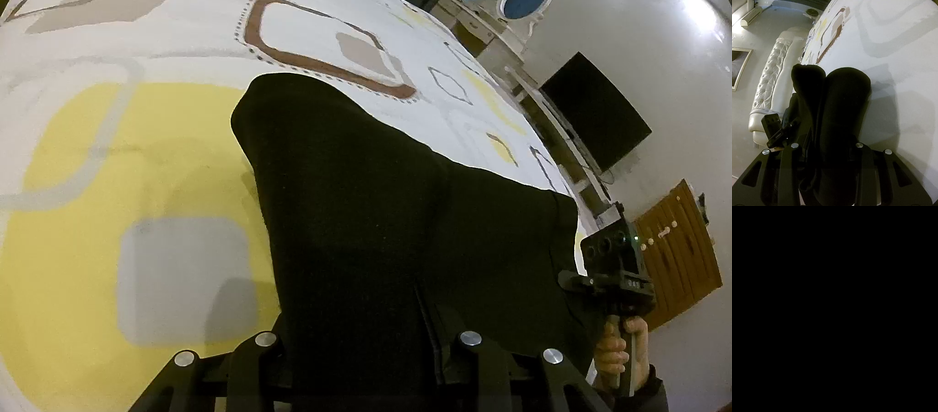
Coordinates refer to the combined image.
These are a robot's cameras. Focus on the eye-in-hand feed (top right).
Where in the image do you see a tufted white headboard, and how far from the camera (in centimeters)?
(775, 76), 112.6 centimeters

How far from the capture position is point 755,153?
1.00 m

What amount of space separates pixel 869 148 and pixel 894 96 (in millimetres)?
54

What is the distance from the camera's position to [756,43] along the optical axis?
3.937 ft

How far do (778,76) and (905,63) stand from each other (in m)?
1.39

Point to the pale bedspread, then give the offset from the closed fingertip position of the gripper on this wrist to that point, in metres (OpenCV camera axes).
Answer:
[906, 62], offset (0.081, -0.074, -0.058)

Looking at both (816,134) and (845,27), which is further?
(845,27)

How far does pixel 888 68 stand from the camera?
93 millimetres

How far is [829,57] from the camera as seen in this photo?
0.873 ft

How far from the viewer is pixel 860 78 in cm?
10.6

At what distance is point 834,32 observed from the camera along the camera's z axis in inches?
11.33

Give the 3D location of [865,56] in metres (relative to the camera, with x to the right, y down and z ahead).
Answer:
(0.047, -0.070, 0.130)

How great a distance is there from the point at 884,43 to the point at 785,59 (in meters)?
1.45

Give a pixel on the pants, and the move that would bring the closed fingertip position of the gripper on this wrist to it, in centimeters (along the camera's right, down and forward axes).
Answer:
[843,102], offset (1.8, -3.6, -2.8)

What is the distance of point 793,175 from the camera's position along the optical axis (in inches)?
1.74

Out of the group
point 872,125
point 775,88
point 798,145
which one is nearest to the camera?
point 798,145

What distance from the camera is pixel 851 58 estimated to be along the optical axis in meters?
0.16

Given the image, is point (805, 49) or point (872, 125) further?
point (805, 49)

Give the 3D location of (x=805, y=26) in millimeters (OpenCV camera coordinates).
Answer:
(-668, -1821, 1693)
